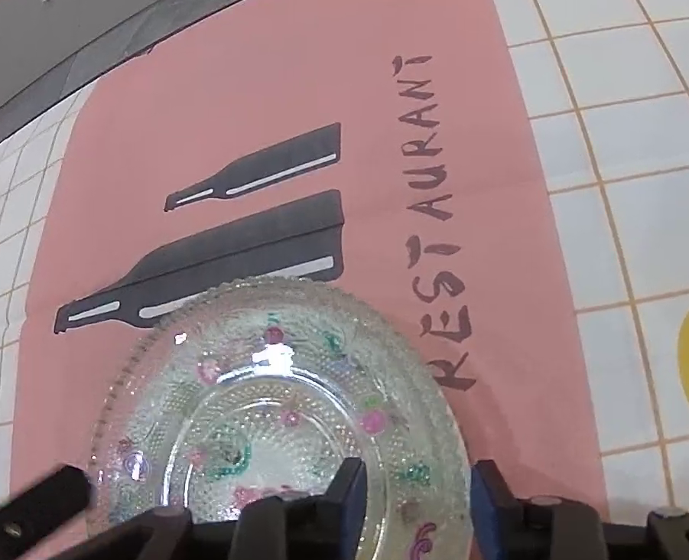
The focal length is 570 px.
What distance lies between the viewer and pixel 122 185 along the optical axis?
321 mm

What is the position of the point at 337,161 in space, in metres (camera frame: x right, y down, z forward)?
(-0.004, -0.053, 0.255)

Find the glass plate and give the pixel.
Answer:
[283, 411]

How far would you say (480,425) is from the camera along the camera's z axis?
182mm

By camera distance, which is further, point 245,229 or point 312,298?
point 245,229

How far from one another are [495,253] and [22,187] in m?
0.36

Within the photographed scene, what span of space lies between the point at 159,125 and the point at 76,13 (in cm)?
129.9

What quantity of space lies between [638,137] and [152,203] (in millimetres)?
241

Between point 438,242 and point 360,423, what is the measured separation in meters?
0.08

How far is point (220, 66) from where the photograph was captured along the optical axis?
333 mm

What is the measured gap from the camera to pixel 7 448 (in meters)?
0.28

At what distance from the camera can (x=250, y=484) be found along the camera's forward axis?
0.643ft

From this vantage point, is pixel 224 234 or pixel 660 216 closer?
pixel 660 216

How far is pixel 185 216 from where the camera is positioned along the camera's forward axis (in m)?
0.28

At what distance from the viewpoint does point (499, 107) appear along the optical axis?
23.3 centimetres

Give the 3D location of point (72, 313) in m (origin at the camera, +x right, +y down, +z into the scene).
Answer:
(-0.152, 0.015, 0.293)

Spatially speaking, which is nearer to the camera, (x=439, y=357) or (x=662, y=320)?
(x=662, y=320)

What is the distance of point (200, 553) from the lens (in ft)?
0.28
